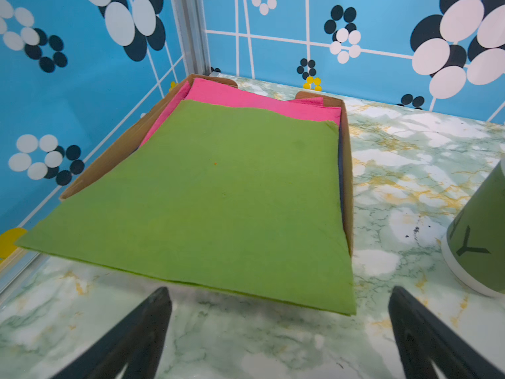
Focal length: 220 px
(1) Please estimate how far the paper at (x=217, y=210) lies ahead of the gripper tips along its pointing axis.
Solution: 7.3 cm
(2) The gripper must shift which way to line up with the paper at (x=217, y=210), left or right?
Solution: Left
